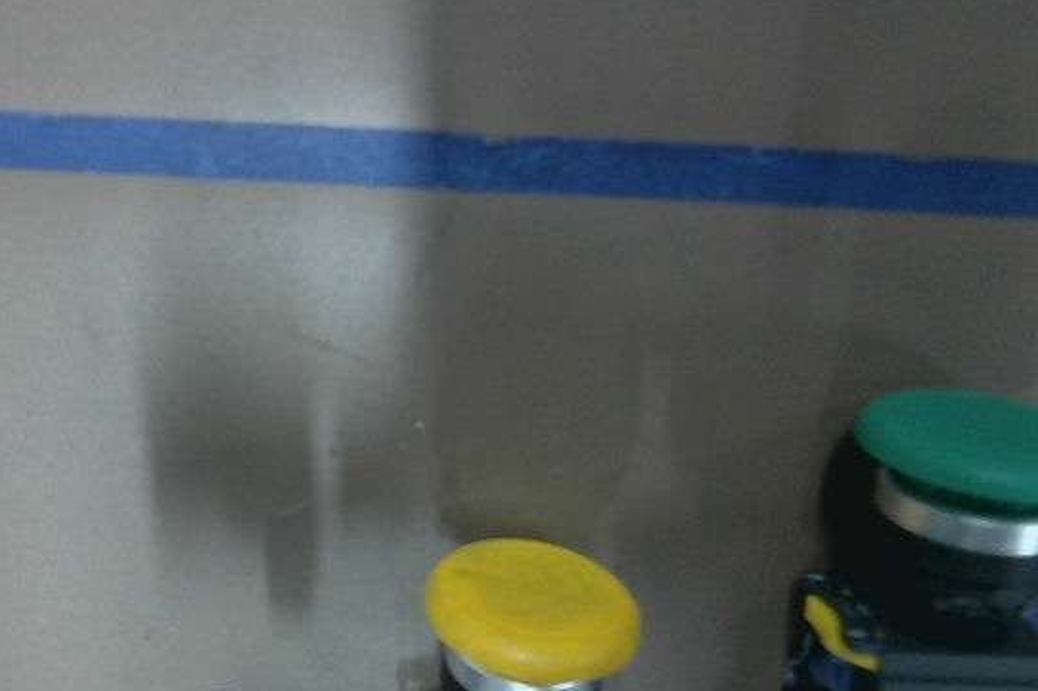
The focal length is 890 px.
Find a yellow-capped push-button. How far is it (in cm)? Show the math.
Location: (533, 613)
Endpoints: (425, 591), (639, 634)
Apparent size = √((639 - 425)² + (634 - 591)²) = 218 px
Actual size ≈ 3.8 cm
Depth = focal length × actual size / apparent size = 890 × 3.8 / 218 = 15.5 cm
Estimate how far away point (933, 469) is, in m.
0.143
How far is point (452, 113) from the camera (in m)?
0.154
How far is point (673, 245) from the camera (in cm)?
16.1
